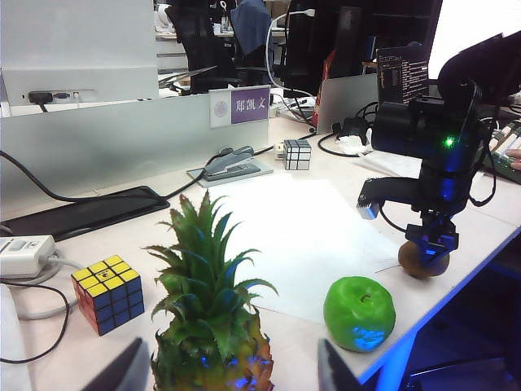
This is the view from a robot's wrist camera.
Where, right or left, would the glossy bright green apple be in a left-right mirrored copy of the picture? -> left
To shrink the gap between the spiky green crown and the glossy bright green apple, which way in the picture should the spiky green crown be slid, right or left? -> right
Raising the minimum range of a depth filter until one of the glossy bright green apple or the spiky green crown is dropped, which goes first? -> the spiky green crown
If the spiky green crown were perfectly sharp in this shot, would any blur on the glossy bright green apple come from it being behind the focus or in front of the focus? -> behind the focus
